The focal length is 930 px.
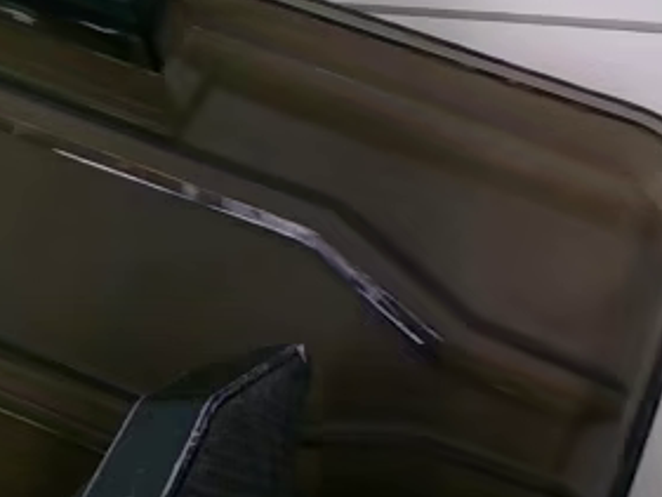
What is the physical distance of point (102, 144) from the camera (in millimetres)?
123

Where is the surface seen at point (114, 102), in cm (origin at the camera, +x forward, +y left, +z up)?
(12.5, 2.7, 1.8)

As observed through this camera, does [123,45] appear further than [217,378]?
Yes

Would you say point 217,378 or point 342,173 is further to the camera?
point 342,173

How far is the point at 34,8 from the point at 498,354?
7.6 centimetres

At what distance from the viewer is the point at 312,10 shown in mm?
126

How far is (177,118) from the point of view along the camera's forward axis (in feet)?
0.403

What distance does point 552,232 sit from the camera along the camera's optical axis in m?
0.110

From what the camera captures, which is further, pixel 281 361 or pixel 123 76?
pixel 123 76

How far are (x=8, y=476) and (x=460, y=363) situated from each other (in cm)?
5.0

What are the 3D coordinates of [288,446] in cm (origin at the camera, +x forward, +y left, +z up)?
(9.0, 0.4, -1.9)

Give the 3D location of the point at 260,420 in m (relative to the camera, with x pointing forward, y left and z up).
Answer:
(0.083, 0.006, -0.015)

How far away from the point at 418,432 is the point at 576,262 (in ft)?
0.091

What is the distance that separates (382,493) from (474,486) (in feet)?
0.033

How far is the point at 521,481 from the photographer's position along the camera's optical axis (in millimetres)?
97

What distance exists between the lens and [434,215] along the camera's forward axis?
0.113 meters

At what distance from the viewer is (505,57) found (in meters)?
0.119

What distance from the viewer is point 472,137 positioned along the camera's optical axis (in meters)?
0.116

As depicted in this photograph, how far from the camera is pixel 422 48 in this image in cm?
12.1
